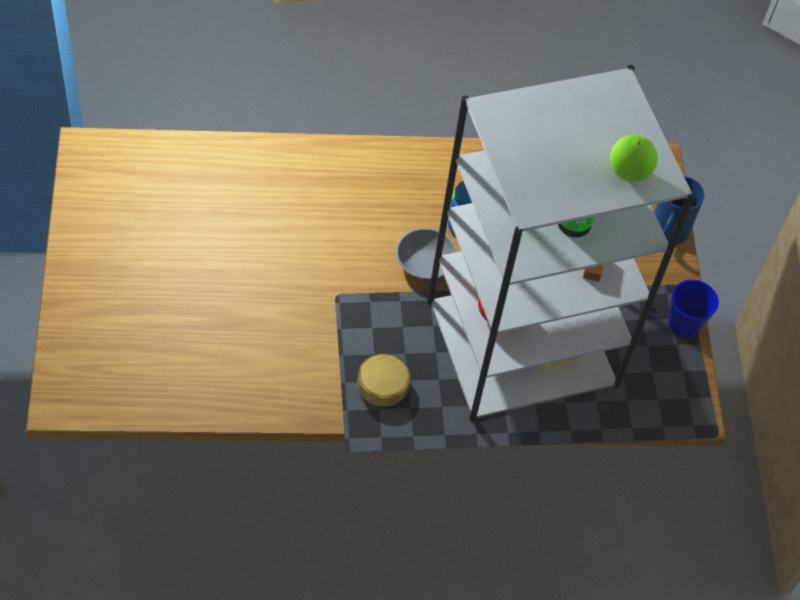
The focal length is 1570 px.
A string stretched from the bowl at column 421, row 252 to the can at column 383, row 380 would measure 0.9 feet.
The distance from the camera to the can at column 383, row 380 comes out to 8.4 feet.
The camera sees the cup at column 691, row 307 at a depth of 8.9 feet.
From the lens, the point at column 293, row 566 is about 10.2 feet away.
